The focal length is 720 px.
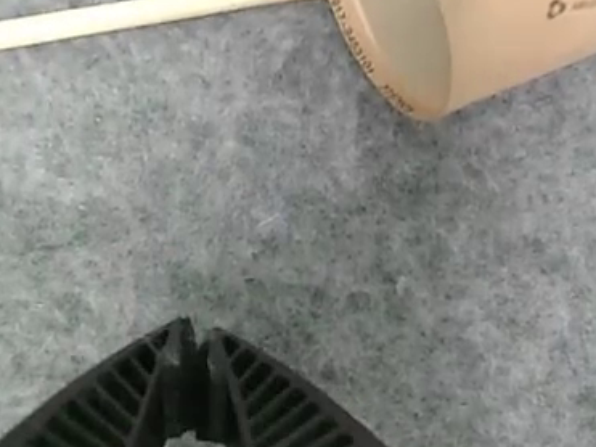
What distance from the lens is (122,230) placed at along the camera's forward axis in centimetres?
15.0

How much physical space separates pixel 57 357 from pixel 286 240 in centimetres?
5.3

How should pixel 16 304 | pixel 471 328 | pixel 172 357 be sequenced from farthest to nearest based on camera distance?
pixel 471 328 > pixel 16 304 > pixel 172 357

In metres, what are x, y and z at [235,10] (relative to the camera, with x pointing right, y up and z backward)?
(-0.014, 0.049, -0.165)

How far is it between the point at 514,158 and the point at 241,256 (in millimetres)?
70

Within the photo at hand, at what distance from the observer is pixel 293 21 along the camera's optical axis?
16.8 centimetres

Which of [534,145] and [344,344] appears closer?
[344,344]

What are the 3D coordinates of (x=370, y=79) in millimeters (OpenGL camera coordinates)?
(17, 33, -169)

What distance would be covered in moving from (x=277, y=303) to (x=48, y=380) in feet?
0.160

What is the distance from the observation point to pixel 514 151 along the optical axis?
0.572 ft

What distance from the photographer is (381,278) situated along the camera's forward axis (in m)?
0.160

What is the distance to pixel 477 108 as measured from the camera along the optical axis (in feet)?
0.571

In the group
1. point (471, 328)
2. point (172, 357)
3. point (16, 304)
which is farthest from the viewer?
point (471, 328)

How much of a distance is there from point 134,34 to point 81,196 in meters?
0.039

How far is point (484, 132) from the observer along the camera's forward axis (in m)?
0.173

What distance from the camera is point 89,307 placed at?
5.71 inches

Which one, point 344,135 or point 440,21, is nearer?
point 440,21

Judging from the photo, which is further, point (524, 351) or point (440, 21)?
point (524, 351)

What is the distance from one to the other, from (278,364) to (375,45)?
81mm

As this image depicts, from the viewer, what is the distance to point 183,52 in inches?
6.34

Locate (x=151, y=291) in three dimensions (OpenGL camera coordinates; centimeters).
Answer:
(-3.0, -1.4, -14.9)

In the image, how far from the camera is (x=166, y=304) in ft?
0.488

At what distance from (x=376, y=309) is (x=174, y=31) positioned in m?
0.076
